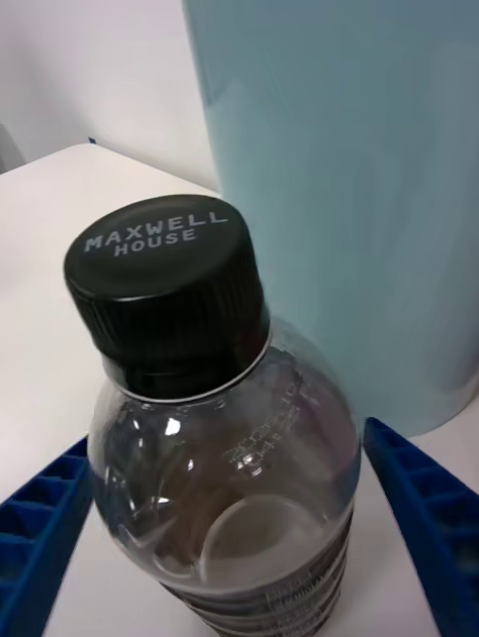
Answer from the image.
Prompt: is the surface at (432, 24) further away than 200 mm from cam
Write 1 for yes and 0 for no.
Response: 0

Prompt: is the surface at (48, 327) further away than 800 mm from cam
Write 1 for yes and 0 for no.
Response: 0

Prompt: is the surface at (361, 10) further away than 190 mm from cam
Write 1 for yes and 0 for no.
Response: 0

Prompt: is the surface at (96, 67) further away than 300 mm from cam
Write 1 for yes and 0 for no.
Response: 1

